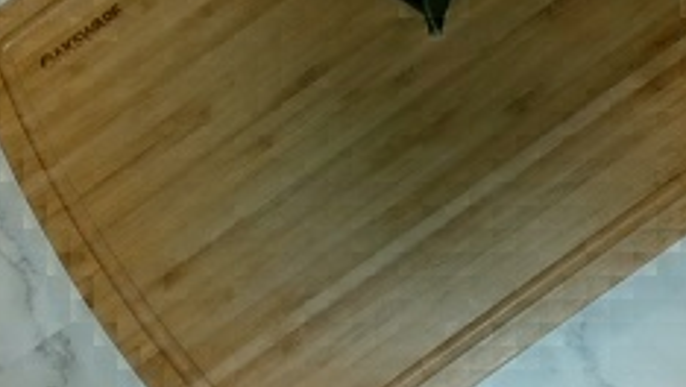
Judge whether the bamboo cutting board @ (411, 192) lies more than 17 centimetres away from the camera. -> yes
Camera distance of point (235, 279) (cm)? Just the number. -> 43.4
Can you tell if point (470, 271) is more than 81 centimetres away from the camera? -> no
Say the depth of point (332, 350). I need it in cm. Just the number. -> 42.3
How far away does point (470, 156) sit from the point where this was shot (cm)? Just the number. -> 42.3
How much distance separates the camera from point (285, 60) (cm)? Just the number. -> 44.3
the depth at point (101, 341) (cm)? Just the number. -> 45.8
